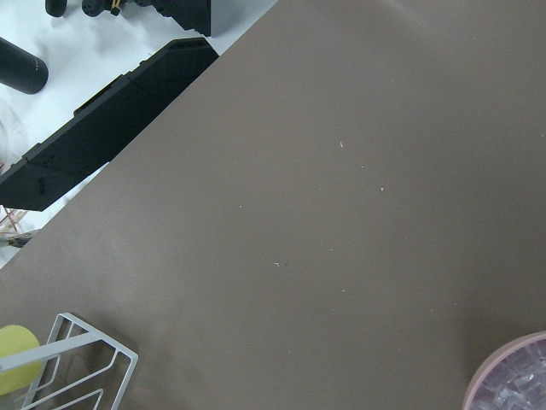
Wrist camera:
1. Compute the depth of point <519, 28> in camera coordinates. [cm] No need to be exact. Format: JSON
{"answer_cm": 44}
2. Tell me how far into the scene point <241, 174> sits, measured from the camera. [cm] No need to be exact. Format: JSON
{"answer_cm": 51}
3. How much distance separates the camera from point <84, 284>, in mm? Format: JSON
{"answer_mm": 553}
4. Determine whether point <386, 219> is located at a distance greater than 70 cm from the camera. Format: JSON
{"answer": false}
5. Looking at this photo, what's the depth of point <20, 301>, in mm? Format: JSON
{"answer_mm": 579}
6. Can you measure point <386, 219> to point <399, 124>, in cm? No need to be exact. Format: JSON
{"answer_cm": 11}
